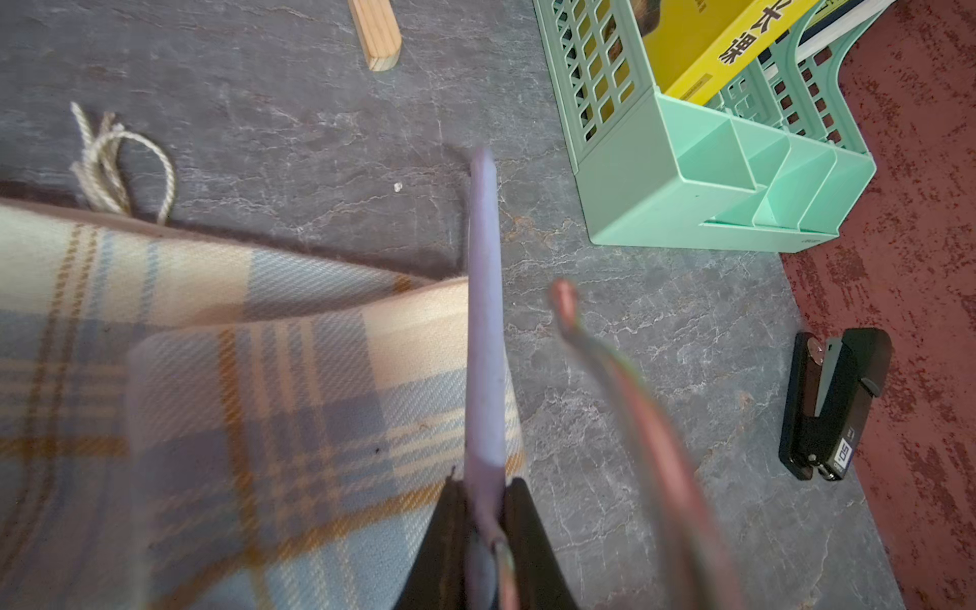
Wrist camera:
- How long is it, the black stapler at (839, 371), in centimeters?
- about 13.9 centimeters
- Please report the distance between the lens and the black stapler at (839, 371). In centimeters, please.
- about 32.1 centimeters
